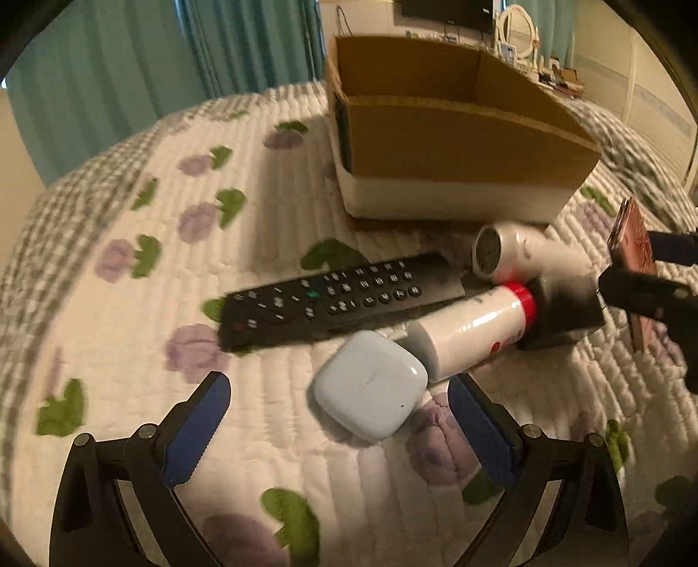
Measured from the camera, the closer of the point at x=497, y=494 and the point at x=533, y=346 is the point at x=497, y=494.
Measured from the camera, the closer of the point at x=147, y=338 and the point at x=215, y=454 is the point at x=215, y=454.
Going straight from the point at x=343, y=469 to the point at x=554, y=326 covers 5.6 inches.
